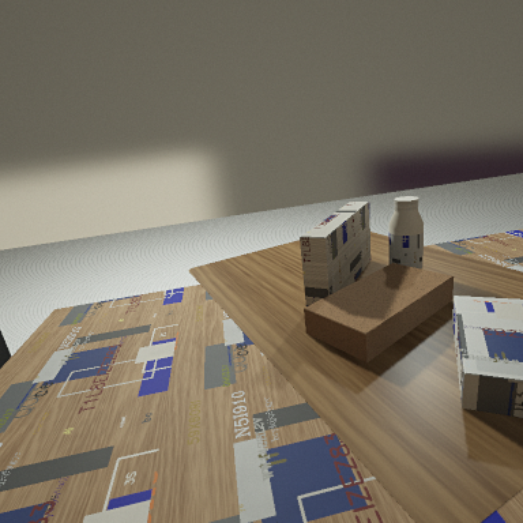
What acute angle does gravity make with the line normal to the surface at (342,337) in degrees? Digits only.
90
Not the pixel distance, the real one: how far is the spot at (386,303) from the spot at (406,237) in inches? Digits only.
5.2
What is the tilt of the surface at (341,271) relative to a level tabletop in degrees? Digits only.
90
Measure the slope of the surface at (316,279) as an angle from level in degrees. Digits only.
90
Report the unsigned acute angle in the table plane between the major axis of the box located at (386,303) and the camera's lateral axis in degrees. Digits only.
37
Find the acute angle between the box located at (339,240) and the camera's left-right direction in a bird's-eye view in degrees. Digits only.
60
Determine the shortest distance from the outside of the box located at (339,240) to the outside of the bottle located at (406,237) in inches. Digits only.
1.5
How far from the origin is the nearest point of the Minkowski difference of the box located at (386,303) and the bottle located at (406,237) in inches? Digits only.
0.6
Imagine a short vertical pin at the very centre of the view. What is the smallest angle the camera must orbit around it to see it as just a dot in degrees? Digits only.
71
